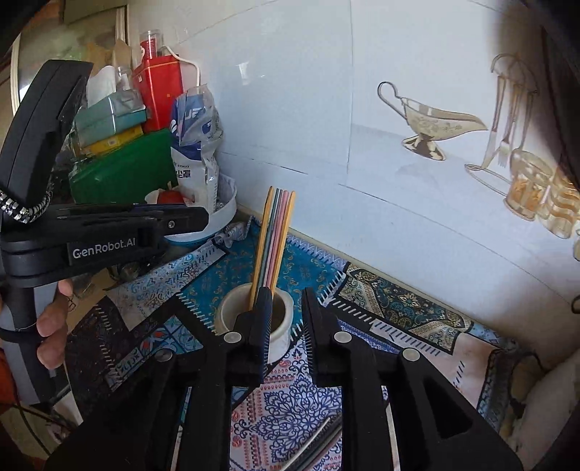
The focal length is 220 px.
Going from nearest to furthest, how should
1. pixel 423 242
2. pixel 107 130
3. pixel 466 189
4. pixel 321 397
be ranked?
pixel 466 189, pixel 321 397, pixel 423 242, pixel 107 130

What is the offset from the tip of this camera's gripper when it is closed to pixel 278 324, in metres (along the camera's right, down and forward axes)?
(-0.007, 0.069, 0.136)

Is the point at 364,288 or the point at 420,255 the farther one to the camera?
the point at 364,288

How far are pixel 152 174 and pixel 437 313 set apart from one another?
0.643 metres

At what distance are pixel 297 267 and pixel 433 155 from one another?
0.311 meters

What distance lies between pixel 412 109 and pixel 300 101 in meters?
0.160

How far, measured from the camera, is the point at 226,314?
0.267 m

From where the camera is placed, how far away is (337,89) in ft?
0.775

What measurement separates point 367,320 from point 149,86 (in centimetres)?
66.5

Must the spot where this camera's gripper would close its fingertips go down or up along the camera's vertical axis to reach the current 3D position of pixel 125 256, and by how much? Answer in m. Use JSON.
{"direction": "up", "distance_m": 0.029}

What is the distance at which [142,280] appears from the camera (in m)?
0.403

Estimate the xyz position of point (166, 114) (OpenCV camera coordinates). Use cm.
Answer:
(-28.4, -30.3, 42.7)

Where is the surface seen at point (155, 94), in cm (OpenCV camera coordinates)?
(-29.9, -33.9, 37.8)

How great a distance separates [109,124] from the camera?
1.109 feet

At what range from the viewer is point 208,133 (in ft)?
1.089

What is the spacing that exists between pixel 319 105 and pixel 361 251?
0.790 feet

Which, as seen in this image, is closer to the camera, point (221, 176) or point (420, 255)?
point (420, 255)

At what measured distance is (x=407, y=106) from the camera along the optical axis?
194 millimetres

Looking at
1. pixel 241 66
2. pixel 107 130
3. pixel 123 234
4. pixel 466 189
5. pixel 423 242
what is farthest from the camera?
pixel 107 130

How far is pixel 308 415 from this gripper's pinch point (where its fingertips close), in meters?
0.226

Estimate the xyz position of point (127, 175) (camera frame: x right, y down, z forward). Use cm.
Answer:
(-35.8, -14.6, 40.9)

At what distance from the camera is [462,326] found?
248 millimetres

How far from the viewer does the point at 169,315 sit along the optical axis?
35.6cm

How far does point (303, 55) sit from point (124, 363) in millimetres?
563

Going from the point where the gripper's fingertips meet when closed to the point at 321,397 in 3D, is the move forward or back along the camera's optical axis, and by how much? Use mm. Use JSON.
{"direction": "forward", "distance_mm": 120}

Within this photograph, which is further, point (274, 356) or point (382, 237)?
point (382, 237)

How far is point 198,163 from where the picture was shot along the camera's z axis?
1.106 ft
